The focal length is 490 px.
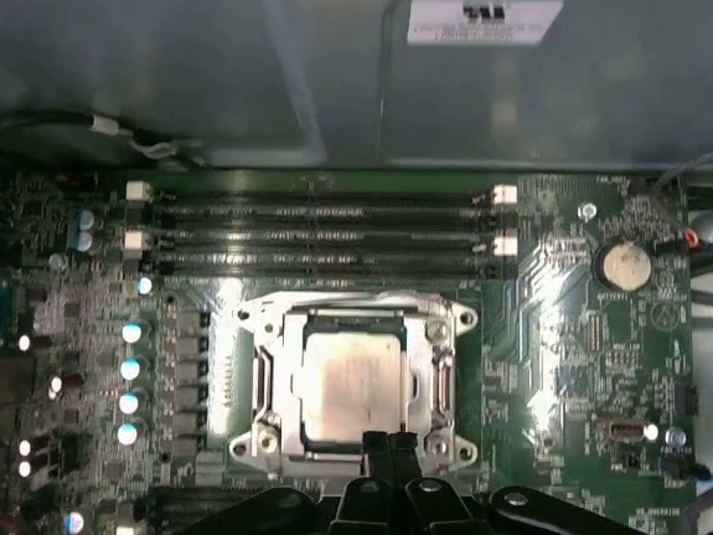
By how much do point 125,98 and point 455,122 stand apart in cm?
10.6

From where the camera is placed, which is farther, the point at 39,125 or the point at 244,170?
the point at 244,170

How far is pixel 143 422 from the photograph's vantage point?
0.206 metres

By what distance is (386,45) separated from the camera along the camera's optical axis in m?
0.114

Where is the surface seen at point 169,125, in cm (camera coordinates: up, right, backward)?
(5.1, -6.8, -17.7)

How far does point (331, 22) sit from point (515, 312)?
0.144 meters

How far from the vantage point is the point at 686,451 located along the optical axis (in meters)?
0.202

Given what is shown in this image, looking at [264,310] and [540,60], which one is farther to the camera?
[264,310]

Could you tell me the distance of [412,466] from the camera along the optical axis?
0.425ft

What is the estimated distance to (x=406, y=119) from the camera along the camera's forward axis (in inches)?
6.34

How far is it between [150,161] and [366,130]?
9.7 centimetres

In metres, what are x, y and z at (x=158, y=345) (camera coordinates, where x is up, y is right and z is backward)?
(-0.033, -0.084, -0.209)

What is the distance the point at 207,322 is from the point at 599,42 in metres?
0.170

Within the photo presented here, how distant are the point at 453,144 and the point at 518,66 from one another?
0.207 ft

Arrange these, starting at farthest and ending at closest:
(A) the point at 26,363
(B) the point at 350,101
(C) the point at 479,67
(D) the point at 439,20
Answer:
1. (A) the point at 26,363
2. (B) the point at 350,101
3. (C) the point at 479,67
4. (D) the point at 439,20

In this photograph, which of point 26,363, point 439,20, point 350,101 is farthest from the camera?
point 26,363

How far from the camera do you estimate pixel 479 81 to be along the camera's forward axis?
13.1cm

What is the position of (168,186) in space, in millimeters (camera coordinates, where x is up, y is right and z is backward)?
(35, -81, -212)

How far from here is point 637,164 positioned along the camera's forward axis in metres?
0.204

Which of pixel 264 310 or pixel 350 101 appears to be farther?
pixel 264 310

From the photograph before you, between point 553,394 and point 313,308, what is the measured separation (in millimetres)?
107

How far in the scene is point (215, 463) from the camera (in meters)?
0.205

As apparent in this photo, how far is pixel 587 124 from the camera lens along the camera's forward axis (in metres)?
0.162
